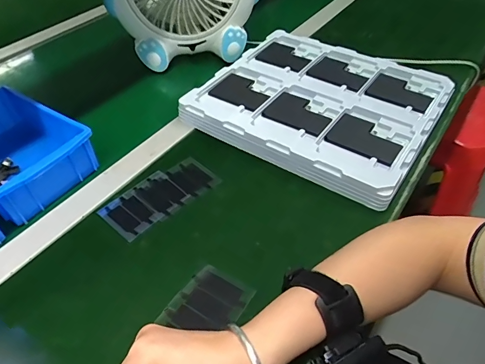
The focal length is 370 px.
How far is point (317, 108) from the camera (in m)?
0.55
